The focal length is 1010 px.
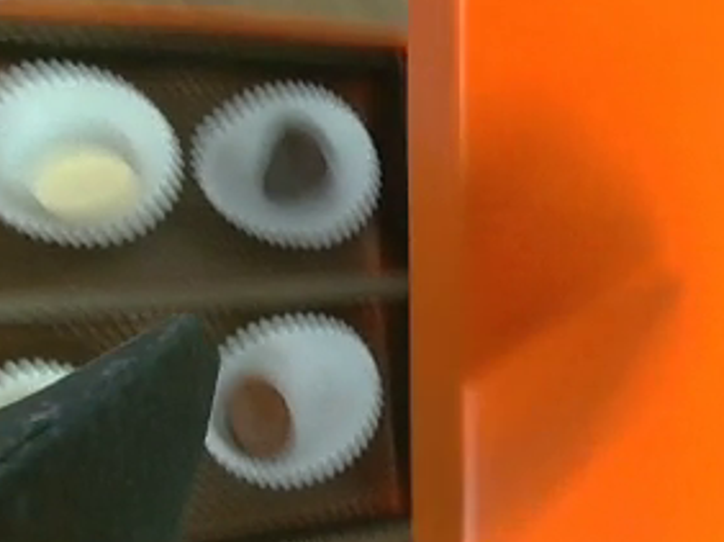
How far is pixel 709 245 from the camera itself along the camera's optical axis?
172mm

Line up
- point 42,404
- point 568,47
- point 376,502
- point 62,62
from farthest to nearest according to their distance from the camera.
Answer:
point 376,502 > point 62,62 > point 568,47 > point 42,404

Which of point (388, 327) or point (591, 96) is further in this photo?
point (388, 327)

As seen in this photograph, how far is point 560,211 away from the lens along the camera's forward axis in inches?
6.36

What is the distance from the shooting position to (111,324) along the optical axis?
0.392m

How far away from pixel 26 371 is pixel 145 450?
0.277 meters

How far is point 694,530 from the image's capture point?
0.603 ft

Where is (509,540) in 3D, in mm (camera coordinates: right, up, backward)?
(24, -44, -163)

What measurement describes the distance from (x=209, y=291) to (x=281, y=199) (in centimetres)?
5.7

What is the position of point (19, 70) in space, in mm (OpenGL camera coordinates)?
(-131, 78, -405)

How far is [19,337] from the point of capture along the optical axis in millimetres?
385

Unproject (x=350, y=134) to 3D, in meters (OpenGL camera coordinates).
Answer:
(-0.004, 0.061, -0.450)

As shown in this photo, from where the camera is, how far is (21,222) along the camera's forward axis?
0.390 metres

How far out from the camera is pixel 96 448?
4.41 inches

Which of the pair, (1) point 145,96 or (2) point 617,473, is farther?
(1) point 145,96

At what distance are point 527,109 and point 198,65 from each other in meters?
0.293

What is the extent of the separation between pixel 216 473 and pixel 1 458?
330 millimetres

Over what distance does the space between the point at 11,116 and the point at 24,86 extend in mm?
13

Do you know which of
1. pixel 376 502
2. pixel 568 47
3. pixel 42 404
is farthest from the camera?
pixel 376 502

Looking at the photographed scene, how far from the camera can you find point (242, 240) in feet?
1.400

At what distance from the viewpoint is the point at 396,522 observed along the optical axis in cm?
45.0

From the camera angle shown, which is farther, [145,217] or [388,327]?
[388,327]

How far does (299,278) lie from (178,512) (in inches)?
11.24
